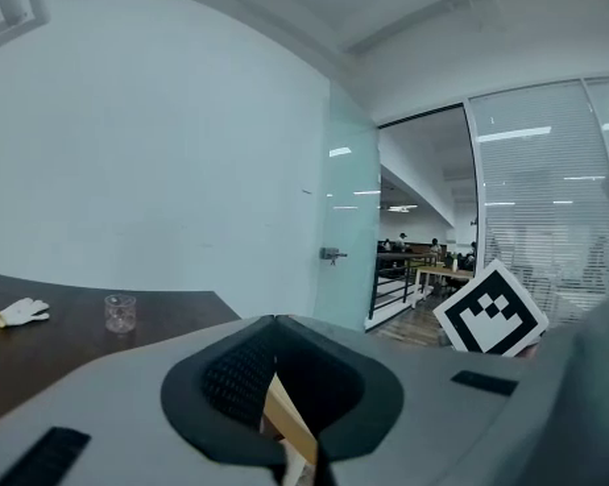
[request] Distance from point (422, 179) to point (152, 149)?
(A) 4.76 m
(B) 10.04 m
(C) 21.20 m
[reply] A
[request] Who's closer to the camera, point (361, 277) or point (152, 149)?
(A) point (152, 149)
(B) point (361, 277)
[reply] A
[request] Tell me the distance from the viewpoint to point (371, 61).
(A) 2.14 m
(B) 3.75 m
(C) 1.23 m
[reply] A
